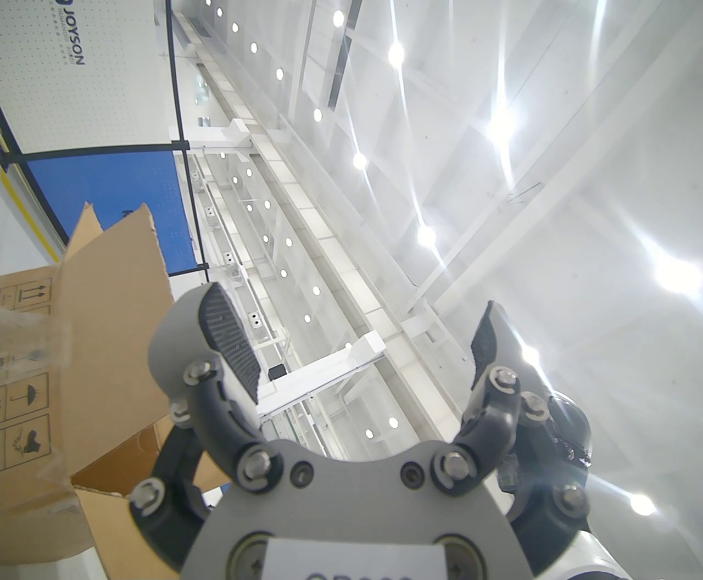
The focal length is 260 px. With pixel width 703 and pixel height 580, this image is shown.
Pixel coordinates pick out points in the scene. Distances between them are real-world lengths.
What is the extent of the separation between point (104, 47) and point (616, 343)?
4.33 metres

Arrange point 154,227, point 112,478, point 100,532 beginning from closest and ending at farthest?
point 100,532, point 154,227, point 112,478

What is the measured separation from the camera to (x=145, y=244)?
0.26 meters

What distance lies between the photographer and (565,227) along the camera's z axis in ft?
7.50

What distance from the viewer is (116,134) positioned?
1669 millimetres

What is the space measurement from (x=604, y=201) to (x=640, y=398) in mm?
1799

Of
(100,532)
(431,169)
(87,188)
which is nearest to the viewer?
(100,532)

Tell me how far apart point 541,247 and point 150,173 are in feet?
11.31

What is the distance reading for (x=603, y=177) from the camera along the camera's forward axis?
1.96m

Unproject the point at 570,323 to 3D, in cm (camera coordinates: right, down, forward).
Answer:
(207.2, 33.6, 249.0)

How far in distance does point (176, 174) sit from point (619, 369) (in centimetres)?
418.4

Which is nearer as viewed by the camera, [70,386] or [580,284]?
[70,386]

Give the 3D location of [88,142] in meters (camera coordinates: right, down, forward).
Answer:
(-1.825, -0.993, 1.628)

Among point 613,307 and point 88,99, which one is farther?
point 613,307

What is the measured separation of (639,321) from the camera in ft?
6.67

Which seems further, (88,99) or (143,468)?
(88,99)

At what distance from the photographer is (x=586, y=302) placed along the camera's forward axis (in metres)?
2.33

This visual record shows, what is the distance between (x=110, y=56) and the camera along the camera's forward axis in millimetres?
1385

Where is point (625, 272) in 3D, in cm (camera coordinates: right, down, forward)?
(219.5, -14.2, 202.2)

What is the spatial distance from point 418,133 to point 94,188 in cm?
317.7

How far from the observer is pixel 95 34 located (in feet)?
4.19

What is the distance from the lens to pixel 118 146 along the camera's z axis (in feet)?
5.64

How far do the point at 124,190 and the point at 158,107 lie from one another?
70.0 centimetres
